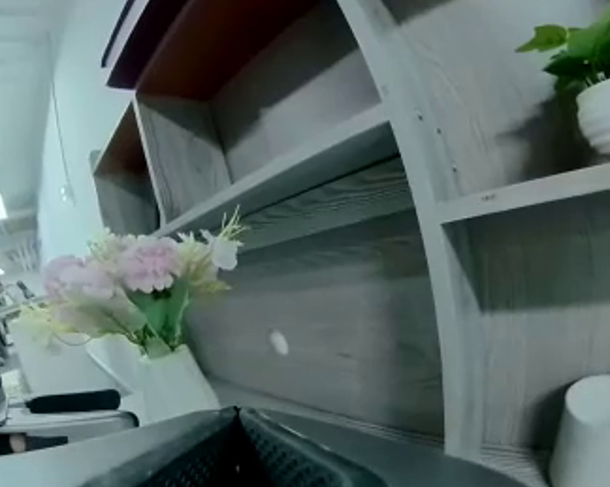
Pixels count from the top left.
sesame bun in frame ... No
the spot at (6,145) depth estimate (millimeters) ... 1797
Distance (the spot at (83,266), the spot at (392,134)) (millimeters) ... 235
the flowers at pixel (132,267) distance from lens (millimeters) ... 166
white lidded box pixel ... Not visible
